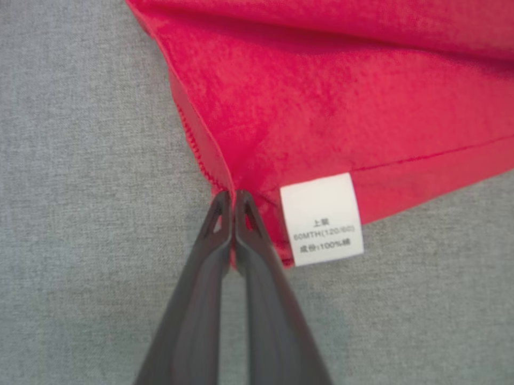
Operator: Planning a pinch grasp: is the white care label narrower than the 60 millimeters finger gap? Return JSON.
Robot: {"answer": true}
